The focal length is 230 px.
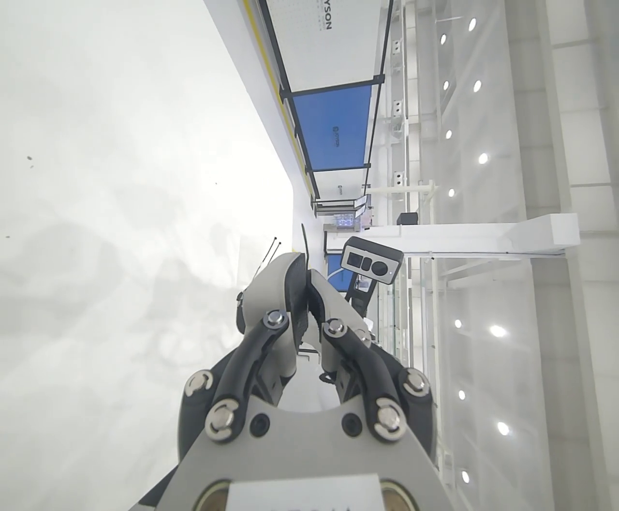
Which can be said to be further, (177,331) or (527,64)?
(527,64)

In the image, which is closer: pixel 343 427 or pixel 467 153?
pixel 343 427

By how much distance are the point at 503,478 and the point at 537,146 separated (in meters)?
4.763

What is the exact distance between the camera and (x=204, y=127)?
0.963ft

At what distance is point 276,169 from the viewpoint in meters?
0.570

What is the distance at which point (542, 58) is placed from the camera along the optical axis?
2.692 metres

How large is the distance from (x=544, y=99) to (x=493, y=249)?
2067 mm

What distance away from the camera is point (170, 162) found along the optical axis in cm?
23.9

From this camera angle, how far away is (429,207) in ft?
15.219

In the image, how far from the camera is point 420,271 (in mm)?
4959

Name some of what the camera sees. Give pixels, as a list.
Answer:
- thin black zip tie (304,240)

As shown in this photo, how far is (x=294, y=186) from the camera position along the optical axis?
9.046 ft

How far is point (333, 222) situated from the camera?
452.6 centimetres

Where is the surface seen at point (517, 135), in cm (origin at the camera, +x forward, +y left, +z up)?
(308.0, -304.4, 197.2)

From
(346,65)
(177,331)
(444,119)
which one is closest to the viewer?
(177,331)

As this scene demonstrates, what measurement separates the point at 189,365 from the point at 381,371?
0.276 meters

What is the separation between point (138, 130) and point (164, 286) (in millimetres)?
151

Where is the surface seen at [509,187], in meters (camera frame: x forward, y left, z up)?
(3.252, -3.070, 1.273)
